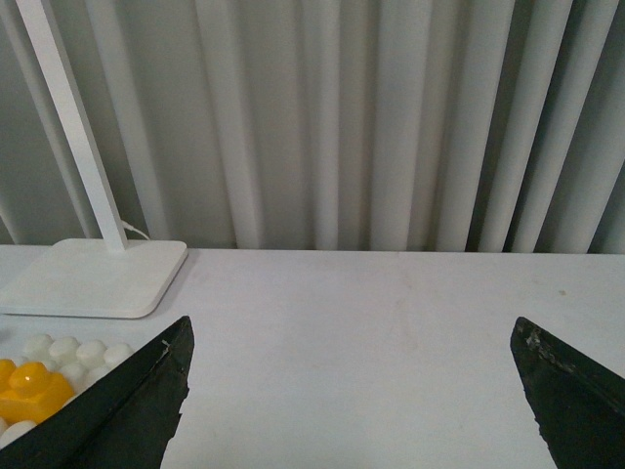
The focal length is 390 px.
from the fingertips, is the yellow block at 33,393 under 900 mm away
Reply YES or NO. YES
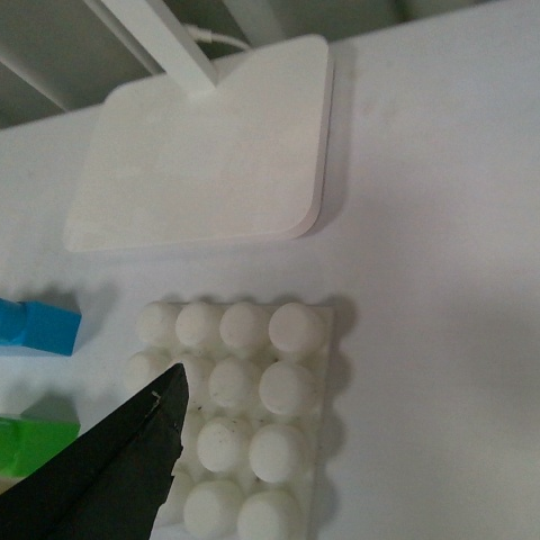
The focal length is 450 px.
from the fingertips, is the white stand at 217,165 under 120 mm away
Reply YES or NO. NO
